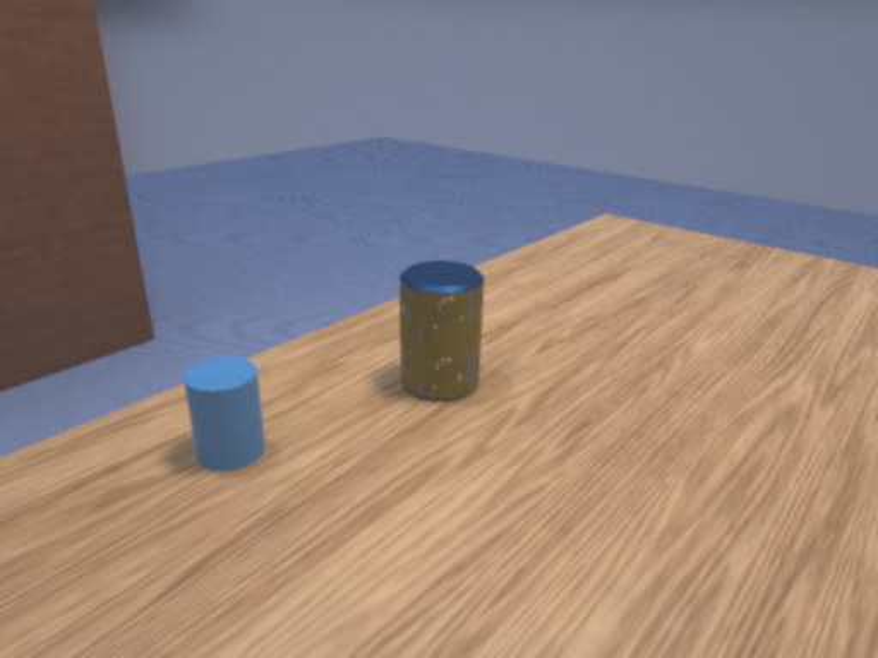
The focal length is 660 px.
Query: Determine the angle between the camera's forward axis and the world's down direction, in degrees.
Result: 65
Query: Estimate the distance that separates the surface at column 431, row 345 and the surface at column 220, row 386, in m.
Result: 0.179
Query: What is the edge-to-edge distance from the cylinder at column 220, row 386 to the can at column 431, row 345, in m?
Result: 0.136
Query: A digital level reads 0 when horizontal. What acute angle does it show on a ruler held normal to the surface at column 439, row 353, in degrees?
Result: 0
